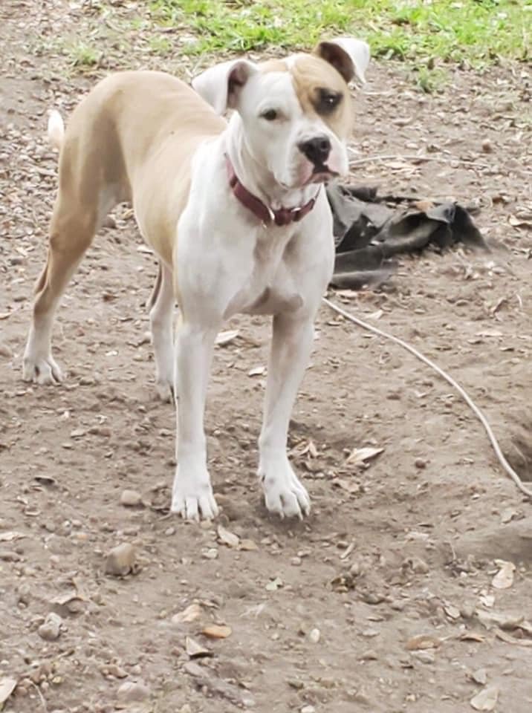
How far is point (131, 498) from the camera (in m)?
4.363
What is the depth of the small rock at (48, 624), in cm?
347.7
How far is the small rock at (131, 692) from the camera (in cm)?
326.8
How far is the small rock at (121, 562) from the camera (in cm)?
390.0
